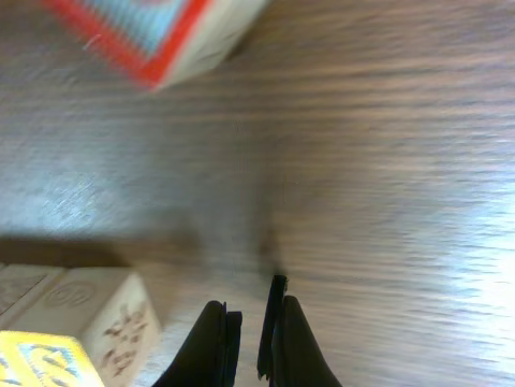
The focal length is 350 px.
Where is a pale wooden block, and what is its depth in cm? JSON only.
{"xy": [83, 339], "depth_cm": 9.7}
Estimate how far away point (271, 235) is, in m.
0.10
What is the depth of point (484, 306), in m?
0.09
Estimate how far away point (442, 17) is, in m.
0.06
